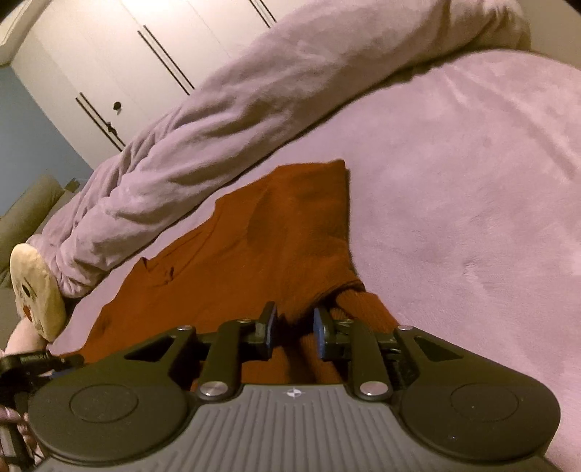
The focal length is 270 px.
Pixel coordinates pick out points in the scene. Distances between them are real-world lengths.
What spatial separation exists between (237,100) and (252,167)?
4.35 inches

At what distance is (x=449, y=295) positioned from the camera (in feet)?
0.436

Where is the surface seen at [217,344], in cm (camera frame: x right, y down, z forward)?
(-2.5, 3.1, 8.0)

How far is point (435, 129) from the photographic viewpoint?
23.1 centimetres

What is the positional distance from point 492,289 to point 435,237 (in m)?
0.054

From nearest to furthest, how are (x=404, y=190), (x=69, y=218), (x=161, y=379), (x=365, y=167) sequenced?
(x=161, y=379)
(x=404, y=190)
(x=365, y=167)
(x=69, y=218)

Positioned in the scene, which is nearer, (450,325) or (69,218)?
(450,325)

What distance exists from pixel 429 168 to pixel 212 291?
223mm

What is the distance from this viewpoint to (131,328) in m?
0.294

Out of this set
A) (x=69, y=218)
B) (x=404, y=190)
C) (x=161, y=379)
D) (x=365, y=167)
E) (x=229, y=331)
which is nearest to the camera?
(x=161, y=379)

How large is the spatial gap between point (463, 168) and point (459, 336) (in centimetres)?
13.8

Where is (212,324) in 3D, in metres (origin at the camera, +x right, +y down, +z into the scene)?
(-0.068, 0.065, 0.212)

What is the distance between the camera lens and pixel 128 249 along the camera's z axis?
1.559ft

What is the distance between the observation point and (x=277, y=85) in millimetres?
341

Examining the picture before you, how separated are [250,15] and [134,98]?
109.7cm

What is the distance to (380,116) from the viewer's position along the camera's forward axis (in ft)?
0.966

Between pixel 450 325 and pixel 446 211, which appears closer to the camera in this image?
pixel 450 325

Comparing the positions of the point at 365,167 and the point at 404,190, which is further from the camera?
the point at 365,167

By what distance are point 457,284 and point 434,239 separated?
3.8cm

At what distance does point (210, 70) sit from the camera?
1.641 meters

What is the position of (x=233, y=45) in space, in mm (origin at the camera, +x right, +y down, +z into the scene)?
(-444, -1450, 1536)

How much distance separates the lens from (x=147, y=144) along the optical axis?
0.528 m

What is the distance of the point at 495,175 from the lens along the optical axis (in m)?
0.160
